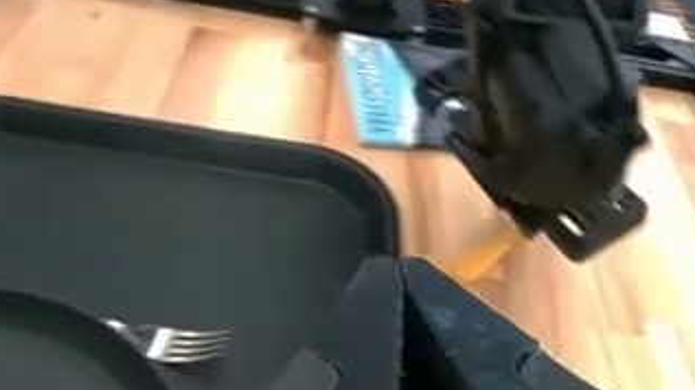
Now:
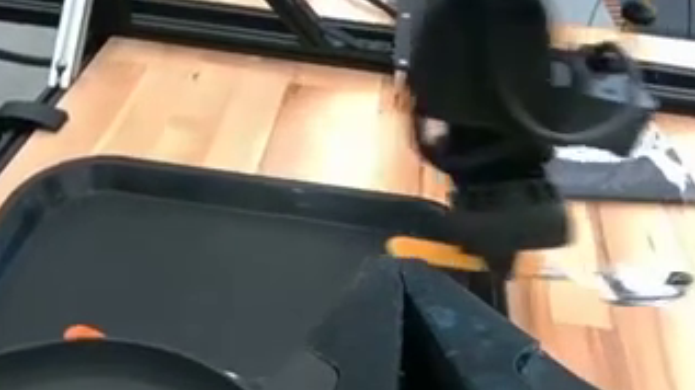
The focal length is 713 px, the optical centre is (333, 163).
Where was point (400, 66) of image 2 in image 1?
[307, 14]
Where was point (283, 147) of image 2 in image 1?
[184, 92]
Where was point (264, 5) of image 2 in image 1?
out of view
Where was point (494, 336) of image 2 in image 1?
on the gripper
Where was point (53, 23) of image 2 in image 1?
out of view
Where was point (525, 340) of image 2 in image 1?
on the gripper
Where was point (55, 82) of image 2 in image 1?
out of view
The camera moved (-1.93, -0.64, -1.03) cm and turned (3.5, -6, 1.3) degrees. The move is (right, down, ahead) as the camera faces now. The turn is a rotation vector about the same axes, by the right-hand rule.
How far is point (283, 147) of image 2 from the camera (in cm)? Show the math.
Same point in image 1: (184, 92)
Lens distortion: small
Corrected for the turn = (184, 92) rotated by (-3.5, 6, -1.3) degrees = (260, 139)
Shift in x = 260 - 283 = -23 px
Pixels from centre = 260 - 333 = -73 px
Depth = (focal length * move right - pixels from centre * move ahead) / shift = (713 * (-1.93) - (-73) * (-1.03)) / (-23) = (-1376.09 - 75.19) / (-23) = -1451.28 / (-23) = 63.1 cm
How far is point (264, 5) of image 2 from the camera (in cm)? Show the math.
Same point in image 1: out of view, so can't triangulate
Estimated depth ≈ 82.3 cm
